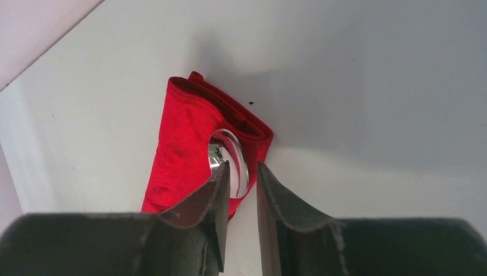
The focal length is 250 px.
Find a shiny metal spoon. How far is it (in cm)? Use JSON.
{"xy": [224, 146], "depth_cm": 15.3}
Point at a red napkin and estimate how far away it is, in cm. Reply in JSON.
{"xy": [201, 110], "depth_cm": 15.7}
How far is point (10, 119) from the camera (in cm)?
57.3
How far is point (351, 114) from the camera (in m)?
0.130
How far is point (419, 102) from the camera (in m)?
0.112
